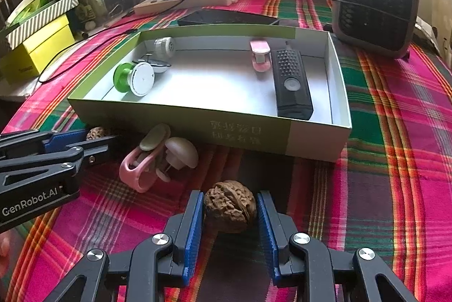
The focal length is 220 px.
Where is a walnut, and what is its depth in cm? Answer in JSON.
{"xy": [230, 204], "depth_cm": 10.9}
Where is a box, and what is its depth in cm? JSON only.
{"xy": [212, 98], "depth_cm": 19.9}
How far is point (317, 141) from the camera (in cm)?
13.0
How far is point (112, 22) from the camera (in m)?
0.49
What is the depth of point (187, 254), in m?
0.07
